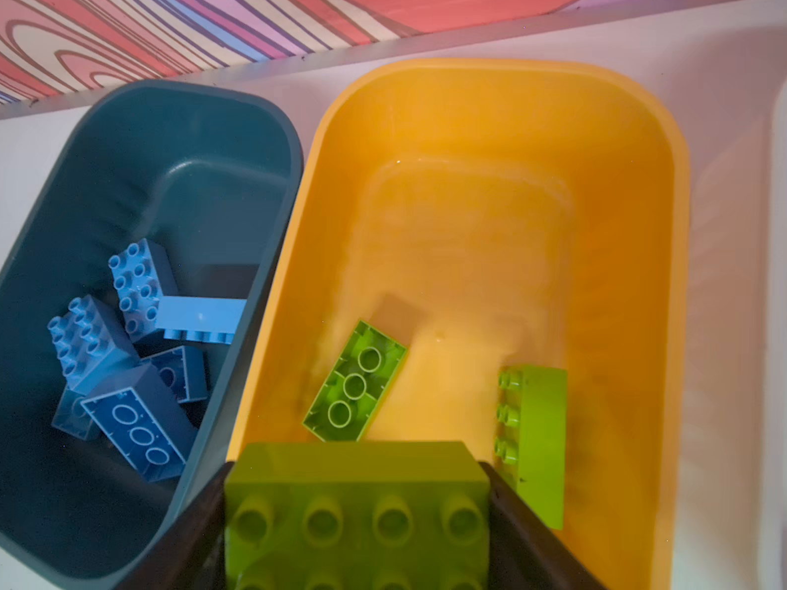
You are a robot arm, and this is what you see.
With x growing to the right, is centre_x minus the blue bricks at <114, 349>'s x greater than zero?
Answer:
yes
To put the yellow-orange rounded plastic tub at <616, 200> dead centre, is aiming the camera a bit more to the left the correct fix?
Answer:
no
